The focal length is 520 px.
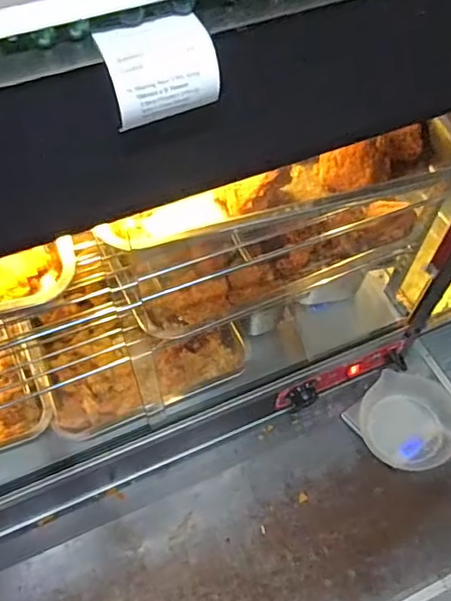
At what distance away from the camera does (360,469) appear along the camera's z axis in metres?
0.79

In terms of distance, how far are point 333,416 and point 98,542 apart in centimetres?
42.0

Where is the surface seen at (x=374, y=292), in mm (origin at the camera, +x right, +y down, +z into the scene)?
(247, -8, 872)

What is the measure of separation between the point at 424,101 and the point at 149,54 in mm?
228

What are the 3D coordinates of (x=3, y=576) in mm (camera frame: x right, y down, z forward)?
(-323, 399, 703)

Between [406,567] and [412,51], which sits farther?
[406,567]

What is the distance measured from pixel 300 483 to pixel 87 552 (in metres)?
0.34

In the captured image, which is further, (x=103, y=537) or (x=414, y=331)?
(x=414, y=331)

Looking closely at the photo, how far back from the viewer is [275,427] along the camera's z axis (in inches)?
33.23

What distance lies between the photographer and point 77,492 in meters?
0.77

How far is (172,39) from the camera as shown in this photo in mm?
298

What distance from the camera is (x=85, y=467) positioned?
767mm

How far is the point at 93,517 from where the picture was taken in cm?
75.7

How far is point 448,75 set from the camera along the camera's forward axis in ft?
1.37

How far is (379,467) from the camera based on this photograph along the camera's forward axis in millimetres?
788

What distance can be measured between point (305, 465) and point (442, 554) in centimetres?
23.9

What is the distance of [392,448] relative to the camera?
0.79 meters

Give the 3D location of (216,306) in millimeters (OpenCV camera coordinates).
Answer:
(-11, 11, 640)

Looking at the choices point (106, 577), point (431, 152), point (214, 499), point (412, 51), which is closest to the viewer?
point (412, 51)

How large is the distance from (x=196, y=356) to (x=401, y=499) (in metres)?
0.39

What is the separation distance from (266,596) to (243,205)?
531 millimetres

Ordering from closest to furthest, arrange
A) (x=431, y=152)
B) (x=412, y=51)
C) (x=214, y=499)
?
1. (x=412, y=51)
2. (x=431, y=152)
3. (x=214, y=499)

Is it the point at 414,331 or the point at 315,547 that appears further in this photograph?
the point at 414,331
